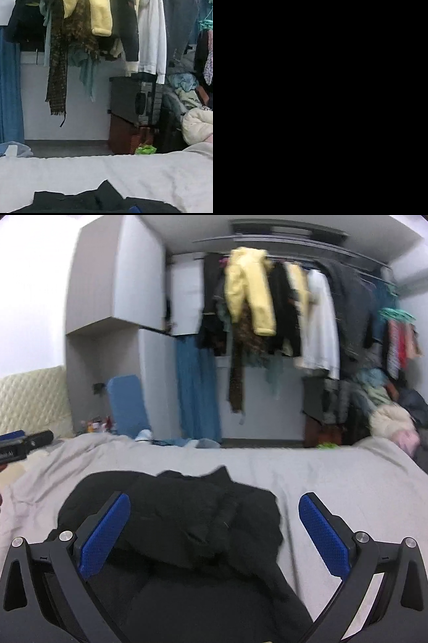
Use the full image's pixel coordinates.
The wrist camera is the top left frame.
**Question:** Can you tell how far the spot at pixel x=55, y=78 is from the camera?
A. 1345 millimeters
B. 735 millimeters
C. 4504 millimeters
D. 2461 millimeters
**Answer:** A.

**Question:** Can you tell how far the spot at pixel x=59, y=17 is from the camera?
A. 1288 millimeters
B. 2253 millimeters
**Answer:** A.

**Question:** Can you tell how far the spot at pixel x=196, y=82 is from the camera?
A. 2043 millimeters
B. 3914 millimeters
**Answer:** A.

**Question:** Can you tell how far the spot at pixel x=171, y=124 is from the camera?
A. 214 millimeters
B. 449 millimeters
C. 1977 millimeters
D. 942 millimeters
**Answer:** C.

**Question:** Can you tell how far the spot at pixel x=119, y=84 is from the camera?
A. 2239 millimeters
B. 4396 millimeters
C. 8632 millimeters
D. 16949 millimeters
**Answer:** A.

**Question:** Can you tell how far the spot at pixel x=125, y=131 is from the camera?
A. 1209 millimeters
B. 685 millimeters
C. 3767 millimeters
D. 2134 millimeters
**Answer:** D.

